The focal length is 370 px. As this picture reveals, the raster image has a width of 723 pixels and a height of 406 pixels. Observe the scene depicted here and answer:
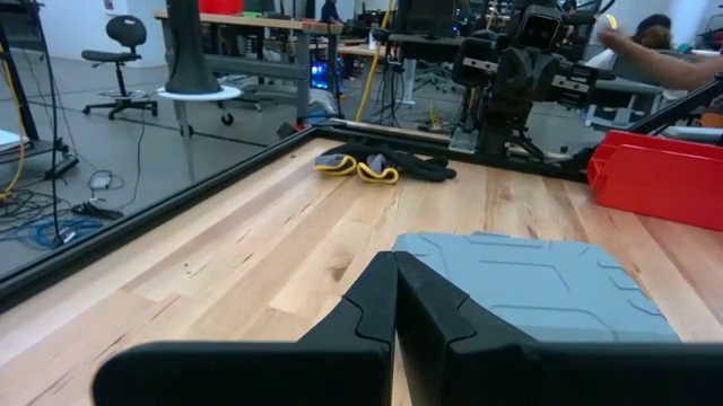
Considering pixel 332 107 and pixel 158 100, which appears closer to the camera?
pixel 332 107

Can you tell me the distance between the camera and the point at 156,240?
40.4 cm

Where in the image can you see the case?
(531, 281)

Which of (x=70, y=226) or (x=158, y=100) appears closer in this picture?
(x=70, y=226)

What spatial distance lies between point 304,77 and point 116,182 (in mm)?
1594

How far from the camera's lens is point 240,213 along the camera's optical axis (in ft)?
1.545

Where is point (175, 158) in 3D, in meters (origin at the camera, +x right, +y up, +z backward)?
(-1.553, 0.397, -2.998)

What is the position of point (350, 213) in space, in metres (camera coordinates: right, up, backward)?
(-0.018, -0.009, -0.490)

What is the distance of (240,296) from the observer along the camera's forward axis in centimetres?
33.4

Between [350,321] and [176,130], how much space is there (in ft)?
13.806

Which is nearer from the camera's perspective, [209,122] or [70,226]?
[70,226]

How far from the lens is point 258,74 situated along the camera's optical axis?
10.047ft

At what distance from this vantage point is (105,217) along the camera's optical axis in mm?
2069

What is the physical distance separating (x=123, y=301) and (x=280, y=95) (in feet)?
10.640

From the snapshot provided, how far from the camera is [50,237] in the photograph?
185.2cm

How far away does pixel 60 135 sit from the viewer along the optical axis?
322.5 cm

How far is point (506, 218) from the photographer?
1.682 feet

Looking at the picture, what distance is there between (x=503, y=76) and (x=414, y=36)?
62.8 centimetres
